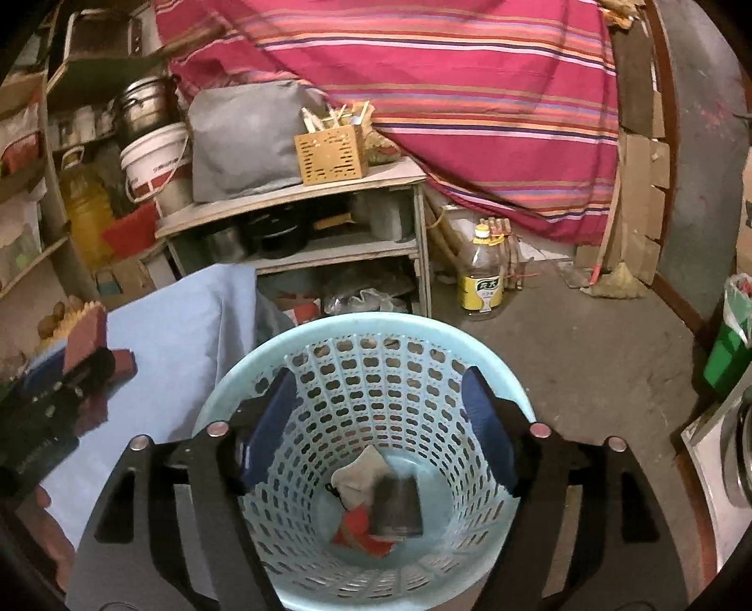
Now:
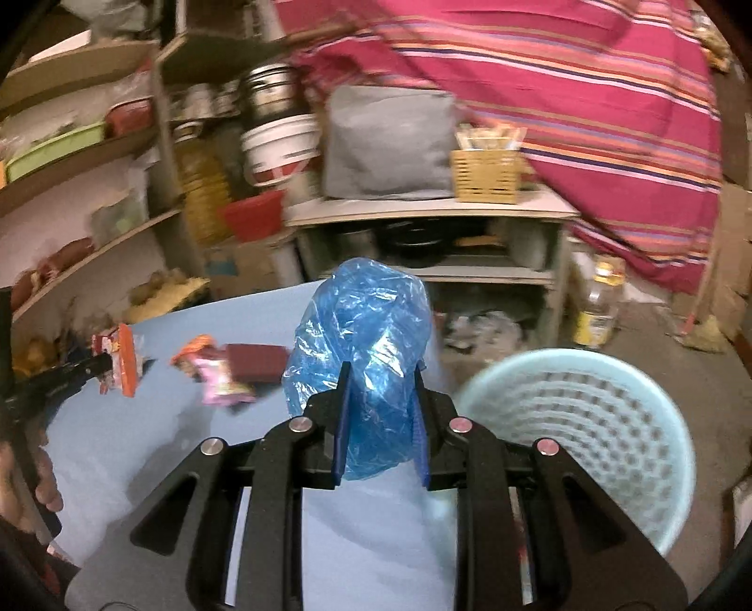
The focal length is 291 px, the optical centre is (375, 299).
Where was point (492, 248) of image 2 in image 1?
[353, 227]
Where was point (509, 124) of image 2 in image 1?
[366, 102]
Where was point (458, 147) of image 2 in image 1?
[306, 131]
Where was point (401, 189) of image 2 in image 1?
[256, 182]
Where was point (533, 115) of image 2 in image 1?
[394, 89]
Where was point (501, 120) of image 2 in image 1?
[359, 99]
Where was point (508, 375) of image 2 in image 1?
[286, 349]
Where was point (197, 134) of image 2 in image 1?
[81, 159]
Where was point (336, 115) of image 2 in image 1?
[194, 121]
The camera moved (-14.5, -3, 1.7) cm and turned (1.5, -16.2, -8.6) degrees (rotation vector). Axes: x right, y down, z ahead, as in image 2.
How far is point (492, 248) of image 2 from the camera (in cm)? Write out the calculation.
In image 1: (353, 227)
Lens distortion: too large to triangulate
Estimated depth ≈ 84.2 cm
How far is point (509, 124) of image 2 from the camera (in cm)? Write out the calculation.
In image 1: (366, 102)
Lens distortion: too large to triangulate
Estimated depth ≈ 73.8 cm
